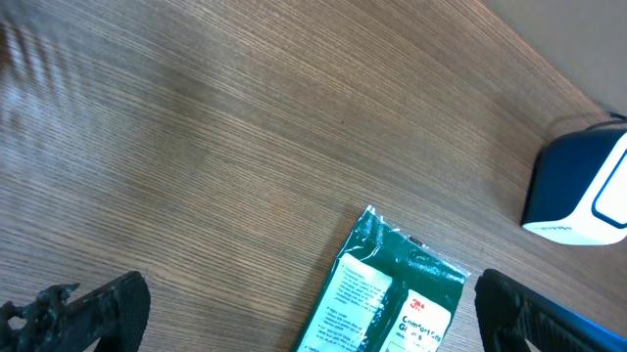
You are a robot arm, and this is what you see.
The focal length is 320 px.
### How far ahead of the fingertips is the packet, measured along the gripper's pointing direction?
Options: 13 cm | 7 cm
13 cm

### What vertical offset, in the gripper frame, lies between the packet and the gripper's approach axis?
Options: 14 cm up | 14 cm down
14 cm down

### Is it a move to the right to line the TCP up with the packet?
Options: Yes | No
Yes

